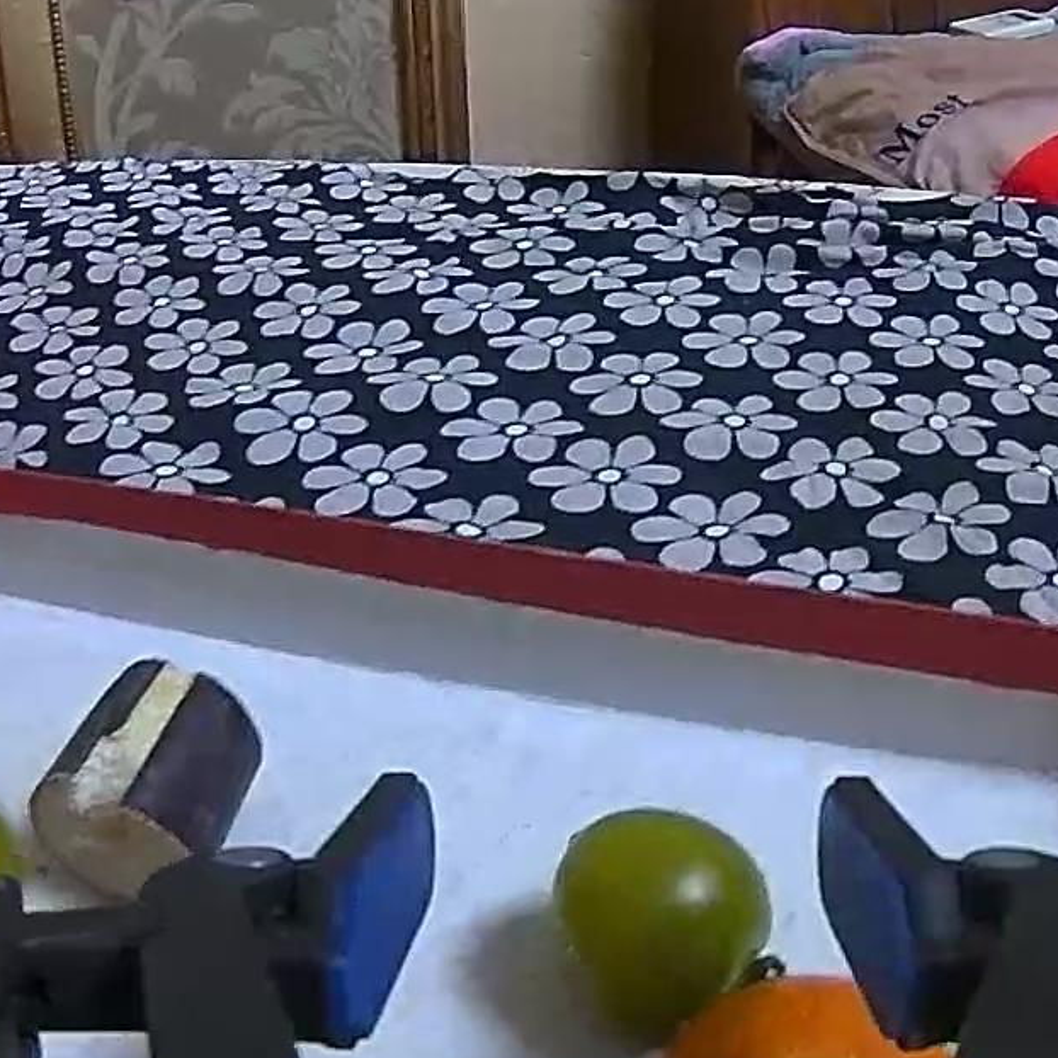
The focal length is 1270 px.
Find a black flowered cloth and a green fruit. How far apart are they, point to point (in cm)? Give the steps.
Black flowered cloth: at (987, 409), depth ≈ 38.4 cm
Green fruit: at (665, 915), depth ≈ 18.4 cm
Gap in the image plane ≈ 13.9 cm
Depth gap = 38.4 - 18.4 = 20.0 cm
Straight-line distance = √(gap in the image plane² + depth gap²) = √(13.9² + 20.0²) = 24.4 cm
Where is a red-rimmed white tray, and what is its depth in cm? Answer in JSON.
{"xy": [543, 693], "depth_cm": 26.2}
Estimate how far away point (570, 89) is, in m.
1.177
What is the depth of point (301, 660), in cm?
27.1
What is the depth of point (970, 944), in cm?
8.8
